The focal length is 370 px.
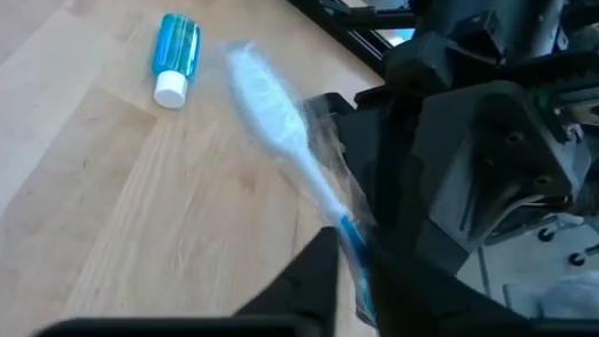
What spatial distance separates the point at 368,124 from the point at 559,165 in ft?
0.213

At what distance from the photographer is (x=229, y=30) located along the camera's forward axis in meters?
0.387

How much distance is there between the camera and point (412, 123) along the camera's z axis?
0.142 meters

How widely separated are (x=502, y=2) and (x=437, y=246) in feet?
0.311

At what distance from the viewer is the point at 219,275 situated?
10.23 inches

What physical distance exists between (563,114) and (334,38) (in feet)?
1.458

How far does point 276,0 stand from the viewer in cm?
46.7

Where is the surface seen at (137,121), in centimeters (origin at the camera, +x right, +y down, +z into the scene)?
(-11.8, -3.4, 27.5)

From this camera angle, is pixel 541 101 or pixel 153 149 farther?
pixel 153 149

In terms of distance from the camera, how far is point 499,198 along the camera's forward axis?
12.2cm

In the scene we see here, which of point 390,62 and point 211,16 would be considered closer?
point 390,62

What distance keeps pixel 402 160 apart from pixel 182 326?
0.109 m

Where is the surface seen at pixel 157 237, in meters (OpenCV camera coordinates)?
(-0.094, 0.046, 0.245)

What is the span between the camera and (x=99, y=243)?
0.223m

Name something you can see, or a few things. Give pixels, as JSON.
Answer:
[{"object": "brush", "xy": [278, 115]}]

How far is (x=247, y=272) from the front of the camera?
0.901ft

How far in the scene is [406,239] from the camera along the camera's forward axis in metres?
0.110
